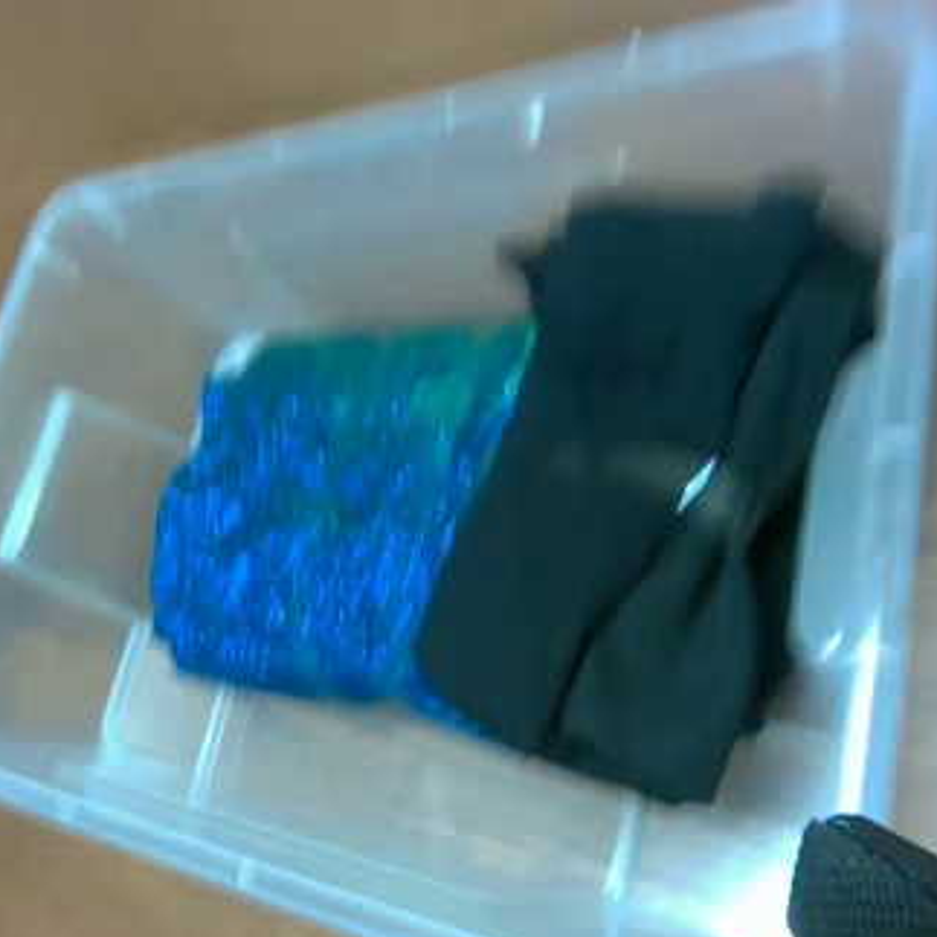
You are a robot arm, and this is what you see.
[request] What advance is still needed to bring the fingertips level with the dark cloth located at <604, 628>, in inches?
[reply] 6.6 in
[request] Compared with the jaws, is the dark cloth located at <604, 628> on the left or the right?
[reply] Right
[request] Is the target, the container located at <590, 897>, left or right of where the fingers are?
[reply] Right
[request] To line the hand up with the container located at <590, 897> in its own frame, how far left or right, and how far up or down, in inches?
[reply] Right by 3.3 in, then down by 7.7 in
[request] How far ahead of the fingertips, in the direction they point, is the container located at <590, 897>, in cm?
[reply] 18.1 cm
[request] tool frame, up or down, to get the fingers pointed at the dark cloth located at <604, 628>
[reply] Down
